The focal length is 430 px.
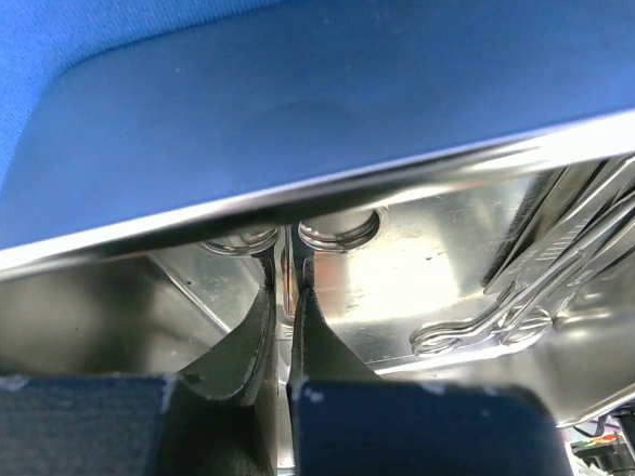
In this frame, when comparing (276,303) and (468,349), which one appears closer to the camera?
(276,303)

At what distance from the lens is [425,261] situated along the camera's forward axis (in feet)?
0.48

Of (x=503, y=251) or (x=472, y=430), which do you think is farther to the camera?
(x=503, y=251)

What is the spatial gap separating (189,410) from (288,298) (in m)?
0.10

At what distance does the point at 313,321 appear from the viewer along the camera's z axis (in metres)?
0.11

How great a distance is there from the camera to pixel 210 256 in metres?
0.13

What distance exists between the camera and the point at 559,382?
0.21 metres

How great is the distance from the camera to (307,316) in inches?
4.39

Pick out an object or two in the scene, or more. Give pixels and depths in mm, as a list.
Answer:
- tray (396, 174): 58 mm

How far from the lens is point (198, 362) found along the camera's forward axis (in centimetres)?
8.2

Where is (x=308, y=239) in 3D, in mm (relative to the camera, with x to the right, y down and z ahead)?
(-3, 1, 125)

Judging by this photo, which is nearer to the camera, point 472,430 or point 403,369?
point 472,430

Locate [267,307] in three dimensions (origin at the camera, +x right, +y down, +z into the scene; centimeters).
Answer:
(-1.4, 2.0, 12.0)

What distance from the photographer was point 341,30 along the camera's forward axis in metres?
0.07

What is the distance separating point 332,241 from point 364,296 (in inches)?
1.71

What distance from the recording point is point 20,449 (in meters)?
0.03

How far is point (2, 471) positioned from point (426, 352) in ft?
0.68

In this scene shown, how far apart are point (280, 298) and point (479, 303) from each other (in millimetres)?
90
